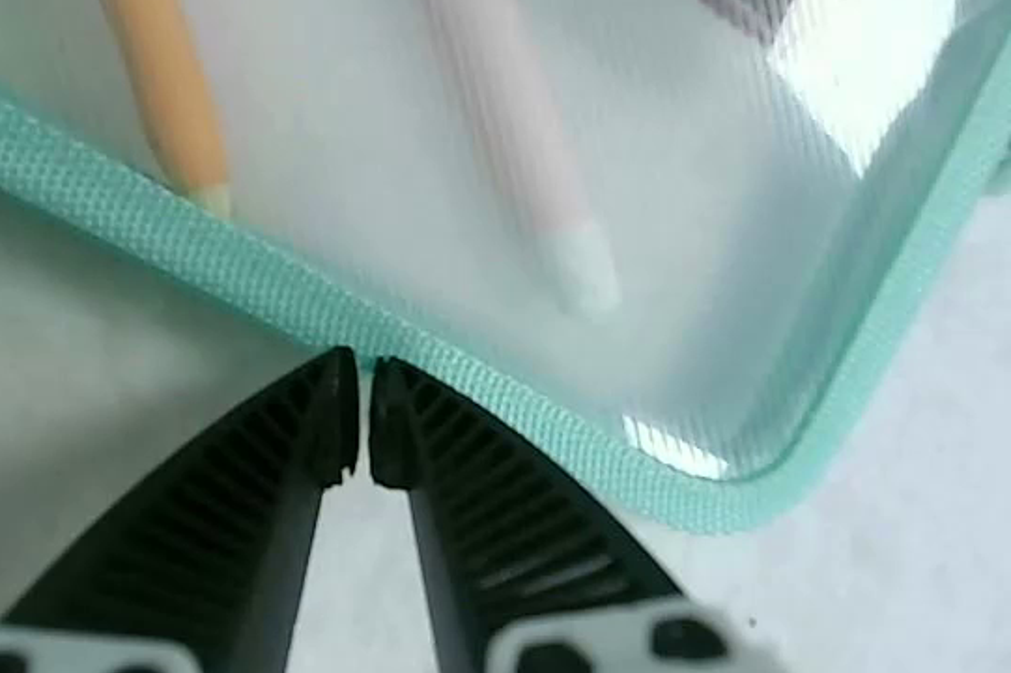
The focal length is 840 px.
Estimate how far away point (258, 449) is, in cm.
11.1
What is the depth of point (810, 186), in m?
0.190
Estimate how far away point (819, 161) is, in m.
0.191
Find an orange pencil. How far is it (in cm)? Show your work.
Location: (154, 42)
Edge pixels: (114, 34), (181, 12)
Apparent span = √((181 − 114)² + (34 − 12)²) = 71 px
Actual span ≈ 1.2 cm
Distance from the camera = focal length × actual span ÷ apparent span = 840 × 1.2 ÷ 71 = 14.2 cm
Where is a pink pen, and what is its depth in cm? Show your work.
Location: (499, 81)
Edge pixels: (456, 86), (537, 58)
Apparent span = √((537 − 456)² + (86 − 58)²) = 86 px
Actual span ≈ 1.8 cm
Distance from the camera = focal length × actual span ÷ apparent span = 840 × 1.8 ÷ 86 = 17.6 cm
